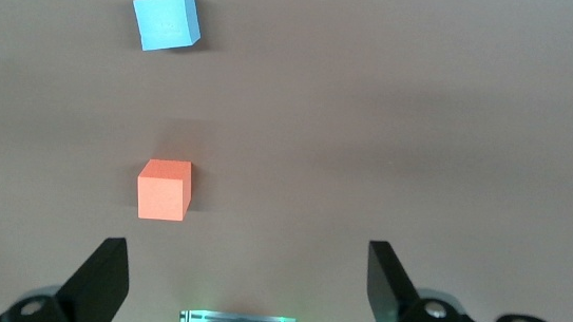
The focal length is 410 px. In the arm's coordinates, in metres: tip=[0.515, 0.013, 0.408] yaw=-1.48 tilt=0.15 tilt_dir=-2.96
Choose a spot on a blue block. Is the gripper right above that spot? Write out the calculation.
Blue block: pixel (167, 19)
Where the gripper would land: (263, 66)
Offset right in the image ≈ -0.111 m
Offset up in the image ≈ 0.068 m
Image right, in the arm's axes = (cos(yaw), sin(yaw)) = (cos(-1.48), sin(-1.48)) = (0.091, -0.996)
Image up, in the arm's axes = (-sin(yaw), cos(yaw)) = (0.996, 0.091)
Move = offset right × image right + offset up × image up = -0.111 × (0.091, -0.996) + 0.068 × (0.996, 0.091) = (0.058, 0.117) m
New position = tip + move = (0.515, 0.013) + (0.058, 0.117) = (0.573, 0.130) m
Length of the move = √(0.058² + 0.117²) = 0.131 m
Lined up (within 0.02 m)? 0.131 ≥ 0.02, so no
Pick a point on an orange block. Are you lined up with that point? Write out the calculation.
Orange block: pixel (165, 181)
Where the gripper would land: (263, 66)
Offset right in the image ≈ -0.133 m
Offset up in the image ≈ -0.142 m
Image right, in the arm's axes = (cos(yaw), sin(yaw)) = (cos(-1.48), sin(-1.48)) = (0.091, -0.996)
Image up, in the arm's axes = (-sin(yaw), cos(yaw)) = (0.996, 0.091)
Move = offset right × image right + offset up × image up = -0.133 × (0.091, -0.996) + (-0.142) × (0.996, 0.091) = (-0.154, 0.120) m
New position = tip + move = (0.515, 0.013) + (-0.154, 0.120) = (0.361, 0.133) m
Length of the move = √((-0.154)² + 0.120²) = 0.195 m
Lined up (within 0.02 m)? 0.195 ≥ 0.02, so no
